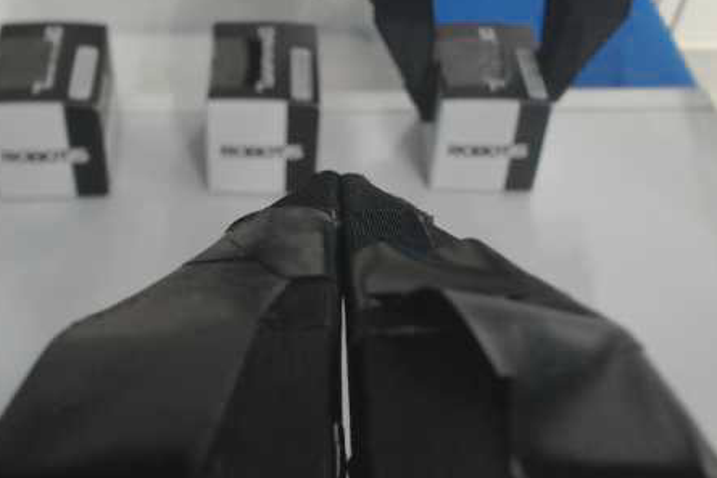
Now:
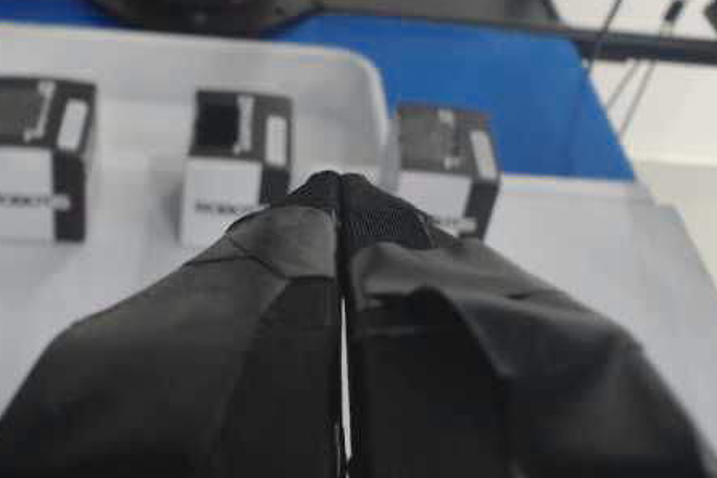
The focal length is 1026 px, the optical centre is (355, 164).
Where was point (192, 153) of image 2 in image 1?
[212, 95]
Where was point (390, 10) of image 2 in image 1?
out of view
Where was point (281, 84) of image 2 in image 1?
[307, 5]
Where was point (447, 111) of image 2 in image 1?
[488, 29]
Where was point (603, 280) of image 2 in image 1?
[664, 199]
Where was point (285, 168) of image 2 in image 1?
[313, 104]
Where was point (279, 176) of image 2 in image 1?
[307, 112]
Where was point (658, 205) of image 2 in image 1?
out of view
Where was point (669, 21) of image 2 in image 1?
out of view
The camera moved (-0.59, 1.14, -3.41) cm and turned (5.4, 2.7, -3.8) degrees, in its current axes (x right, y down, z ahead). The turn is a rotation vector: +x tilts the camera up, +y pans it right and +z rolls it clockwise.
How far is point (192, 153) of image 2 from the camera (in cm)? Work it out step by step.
Same point in image 1: (212, 95)
Lens distortion: small
Corrected for the turn = (212, 95) rotated by (-5.4, -2.7, 3.8) degrees = (164, 181)
Disparity in x = 164 - 192 = -28 px
Pixels from centre = 164 - 355 = -191 px
Depth = (focal length × move right - pixels from centre × move ahead) / disparity = (1026 × (-0.59) - (-191) × (-3.41)) / (-28) = (-605.34 - 651.31) / (-28) = -1256.65 / (-28) = 44.9 cm
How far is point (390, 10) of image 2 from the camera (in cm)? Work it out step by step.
Same point in image 1: out of view, so can't triangulate
Estimated depth ≈ 83.1 cm
